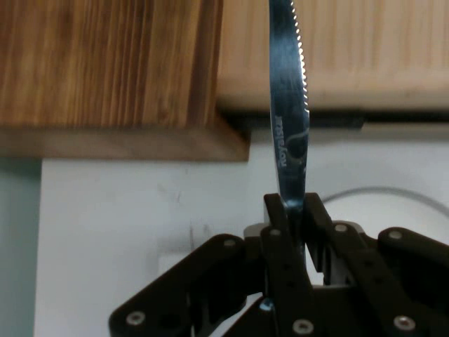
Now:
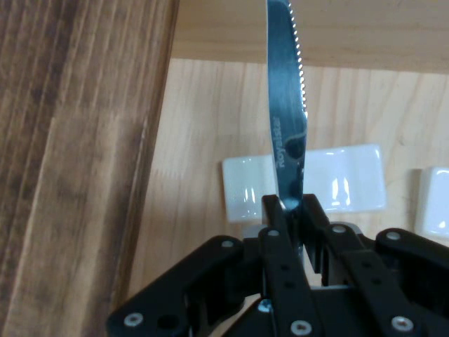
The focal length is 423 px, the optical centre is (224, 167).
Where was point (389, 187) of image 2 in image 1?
out of view
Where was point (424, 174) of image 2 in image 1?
out of view
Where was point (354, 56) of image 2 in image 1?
out of view
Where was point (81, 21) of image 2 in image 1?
out of view
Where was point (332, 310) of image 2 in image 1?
on the gripper
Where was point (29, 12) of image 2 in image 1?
out of view
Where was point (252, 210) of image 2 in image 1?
out of view
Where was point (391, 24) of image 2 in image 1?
out of view
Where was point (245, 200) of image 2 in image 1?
out of view
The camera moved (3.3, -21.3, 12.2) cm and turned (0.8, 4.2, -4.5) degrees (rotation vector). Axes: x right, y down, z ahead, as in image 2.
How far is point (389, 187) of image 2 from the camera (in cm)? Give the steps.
Match in image 1: out of view, so can't triangulate
Depth ≈ 27.3 cm
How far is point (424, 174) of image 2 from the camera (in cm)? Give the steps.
Match in image 1: out of view, so can't triangulate
Depth ≈ 26.4 cm
